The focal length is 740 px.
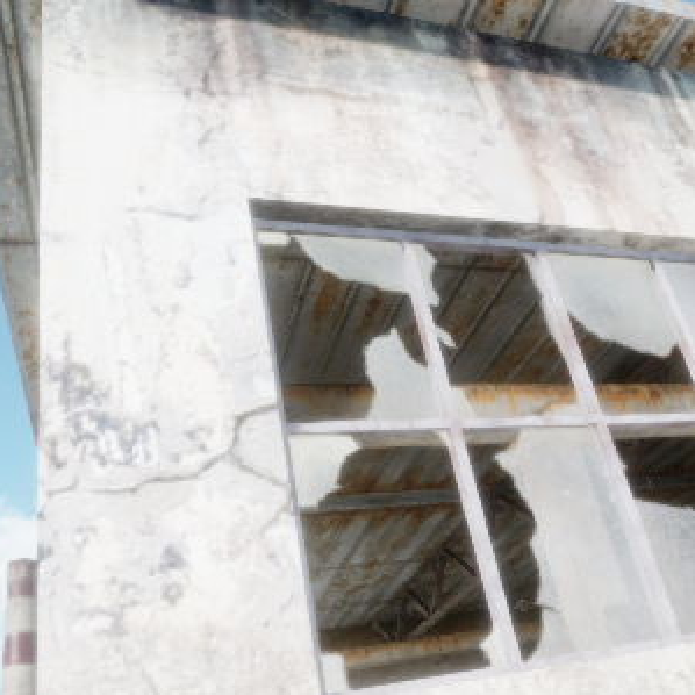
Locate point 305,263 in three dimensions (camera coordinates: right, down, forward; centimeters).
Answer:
(-39, -79, 771)

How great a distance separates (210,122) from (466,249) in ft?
5.40

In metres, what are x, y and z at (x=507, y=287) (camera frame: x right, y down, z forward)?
(1.86, -0.66, 8.56)

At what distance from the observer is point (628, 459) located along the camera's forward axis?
10340 millimetres

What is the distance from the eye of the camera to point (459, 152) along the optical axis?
4.90 meters

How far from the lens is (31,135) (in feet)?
19.8

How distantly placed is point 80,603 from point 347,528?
40.2 feet

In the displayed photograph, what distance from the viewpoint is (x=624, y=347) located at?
33.4ft

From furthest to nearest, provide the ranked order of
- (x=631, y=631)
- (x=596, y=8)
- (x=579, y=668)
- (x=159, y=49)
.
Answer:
1. (x=631, y=631)
2. (x=596, y=8)
3. (x=159, y=49)
4. (x=579, y=668)

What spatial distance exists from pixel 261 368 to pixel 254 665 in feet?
4.51

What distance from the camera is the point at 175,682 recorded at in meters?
2.68

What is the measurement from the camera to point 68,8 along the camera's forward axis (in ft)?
15.3

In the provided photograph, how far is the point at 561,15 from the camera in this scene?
5746 mm

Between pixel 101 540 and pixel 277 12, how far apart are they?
146 inches

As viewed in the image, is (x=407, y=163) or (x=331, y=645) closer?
(x=407, y=163)

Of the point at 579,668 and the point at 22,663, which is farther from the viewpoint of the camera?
the point at 22,663

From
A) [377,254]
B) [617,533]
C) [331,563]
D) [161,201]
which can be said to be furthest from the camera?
[617,533]

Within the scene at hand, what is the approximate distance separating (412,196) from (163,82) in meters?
1.52

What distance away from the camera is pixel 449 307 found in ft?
28.7

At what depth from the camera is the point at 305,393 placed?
704 centimetres

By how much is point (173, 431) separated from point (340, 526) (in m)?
11.7

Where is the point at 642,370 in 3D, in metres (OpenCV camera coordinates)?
(4.47, 0.37, 10.90)

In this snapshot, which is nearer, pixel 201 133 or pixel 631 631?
pixel 201 133
